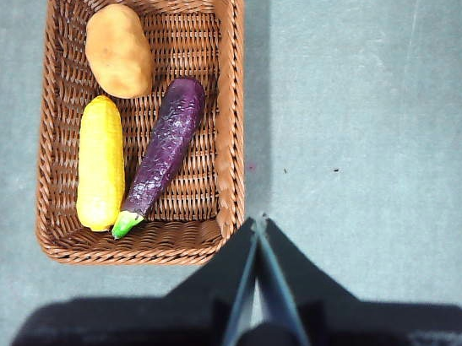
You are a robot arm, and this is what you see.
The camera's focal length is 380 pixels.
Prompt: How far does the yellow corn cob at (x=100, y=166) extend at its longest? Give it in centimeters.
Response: Around 13.0 centimeters

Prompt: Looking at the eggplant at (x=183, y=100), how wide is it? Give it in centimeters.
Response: Around 3.5 centimeters

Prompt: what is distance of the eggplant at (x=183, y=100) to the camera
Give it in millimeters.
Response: Around 361 millimeters

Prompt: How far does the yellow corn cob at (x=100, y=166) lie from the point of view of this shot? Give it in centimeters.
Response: Around 36.0 centimeters

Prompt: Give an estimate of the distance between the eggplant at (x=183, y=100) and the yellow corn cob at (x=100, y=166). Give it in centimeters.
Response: Around 10.0 centimeters

